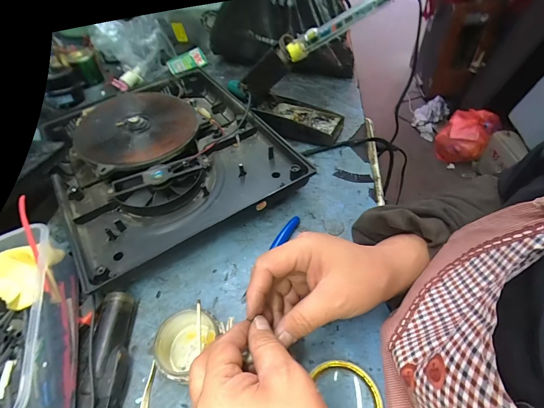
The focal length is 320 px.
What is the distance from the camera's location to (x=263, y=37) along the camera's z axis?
25.72 inches

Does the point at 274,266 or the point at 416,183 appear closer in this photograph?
the point at 274,266

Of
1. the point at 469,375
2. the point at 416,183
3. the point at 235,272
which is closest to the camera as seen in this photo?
the point at 469,375

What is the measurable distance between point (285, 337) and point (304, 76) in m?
0.560

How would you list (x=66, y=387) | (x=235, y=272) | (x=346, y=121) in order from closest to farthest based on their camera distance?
(x=66, y=387) < (x=235, y=272) < (x=346, y=121)

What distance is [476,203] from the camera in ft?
1.139

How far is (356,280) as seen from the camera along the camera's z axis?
0.868 feet

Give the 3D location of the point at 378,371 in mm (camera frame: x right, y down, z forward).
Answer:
(99, 156, 293)

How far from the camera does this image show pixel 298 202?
1.419ft

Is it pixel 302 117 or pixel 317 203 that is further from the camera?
pixel 302 117

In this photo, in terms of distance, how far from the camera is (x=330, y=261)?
0.268 meters

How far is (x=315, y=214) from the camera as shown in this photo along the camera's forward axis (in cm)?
42.1

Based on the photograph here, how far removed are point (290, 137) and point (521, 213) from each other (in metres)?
0.354

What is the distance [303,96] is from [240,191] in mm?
300

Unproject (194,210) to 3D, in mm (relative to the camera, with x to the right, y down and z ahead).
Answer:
(-99, 9, 405)

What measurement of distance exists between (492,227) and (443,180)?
1426mm

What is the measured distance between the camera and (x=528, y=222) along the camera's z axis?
0.202m

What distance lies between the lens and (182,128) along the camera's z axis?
485 millimetres

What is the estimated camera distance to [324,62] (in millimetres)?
630

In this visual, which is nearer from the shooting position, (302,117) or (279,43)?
(279,43)

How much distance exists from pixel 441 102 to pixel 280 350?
2075mm

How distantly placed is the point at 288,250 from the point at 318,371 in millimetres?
118

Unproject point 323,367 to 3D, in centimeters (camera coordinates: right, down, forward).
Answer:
(4.7, 14.9, 28.9)
